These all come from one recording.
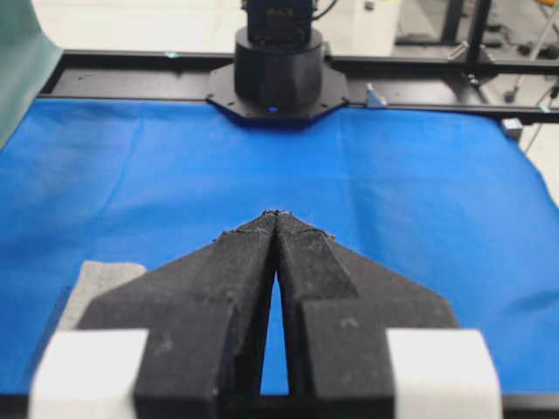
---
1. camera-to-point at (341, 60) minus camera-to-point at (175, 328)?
85.0 centimeters
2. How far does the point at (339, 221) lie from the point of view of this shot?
60.6 centimeters
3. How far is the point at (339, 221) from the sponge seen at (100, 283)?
26.3 centimeters
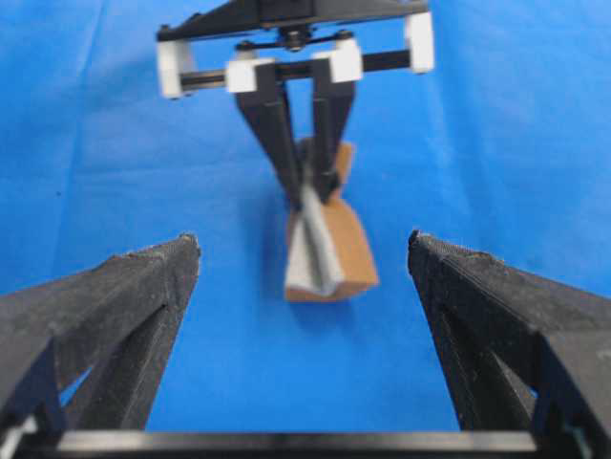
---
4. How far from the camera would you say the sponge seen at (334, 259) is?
31.2 centimeters
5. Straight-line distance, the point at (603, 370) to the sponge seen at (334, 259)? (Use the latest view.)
22.6 centimeters
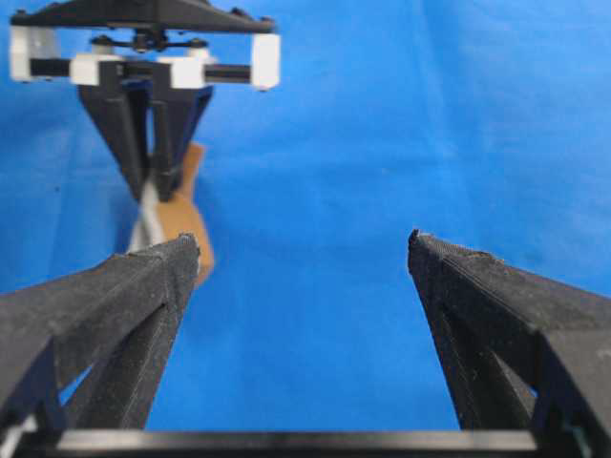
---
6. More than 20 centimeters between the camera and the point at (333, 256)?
Yes
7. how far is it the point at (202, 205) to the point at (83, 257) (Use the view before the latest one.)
8.6 centimeters
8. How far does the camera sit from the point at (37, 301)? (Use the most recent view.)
10.7 centimeters
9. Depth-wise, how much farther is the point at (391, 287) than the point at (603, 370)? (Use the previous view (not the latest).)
28.0 centimeters
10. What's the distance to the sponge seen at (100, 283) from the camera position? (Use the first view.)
46.8 centimeters
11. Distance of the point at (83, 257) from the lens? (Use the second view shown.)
40.4 centimeters
